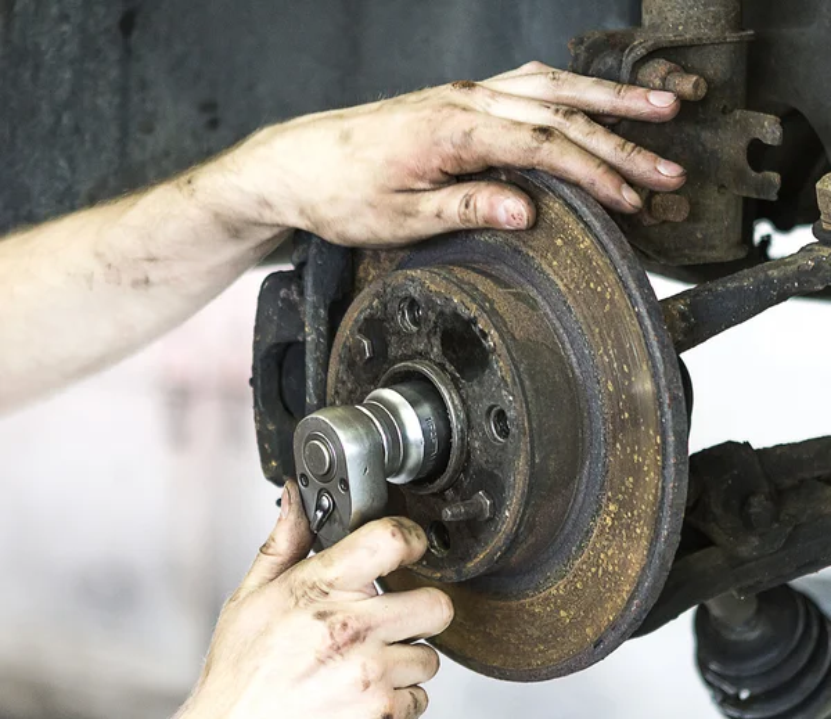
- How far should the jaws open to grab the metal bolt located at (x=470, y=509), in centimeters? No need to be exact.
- That'd be about 1cm.
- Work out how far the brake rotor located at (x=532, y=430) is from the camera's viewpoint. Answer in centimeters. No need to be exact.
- It's 92cm away.
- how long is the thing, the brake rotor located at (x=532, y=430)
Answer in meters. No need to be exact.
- 0.25m, roughly.
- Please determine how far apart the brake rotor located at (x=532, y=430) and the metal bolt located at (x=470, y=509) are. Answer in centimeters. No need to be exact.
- Approximately 6cm.
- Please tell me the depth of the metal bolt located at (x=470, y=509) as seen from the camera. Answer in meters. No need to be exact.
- That's 0.95m.
